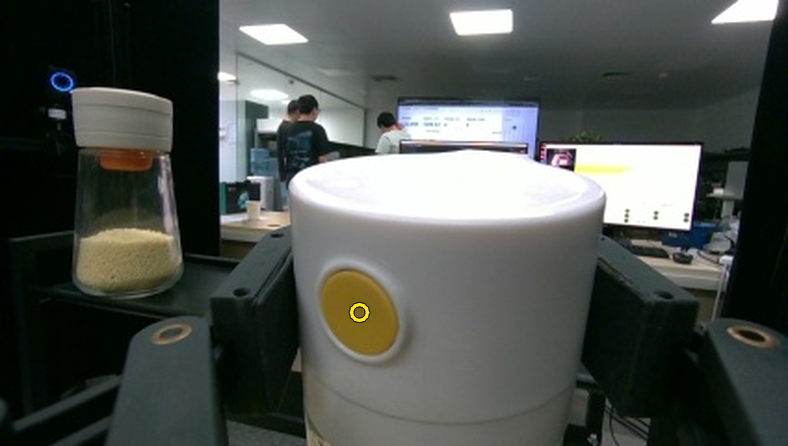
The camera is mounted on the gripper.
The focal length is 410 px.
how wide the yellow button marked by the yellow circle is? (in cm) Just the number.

1.3

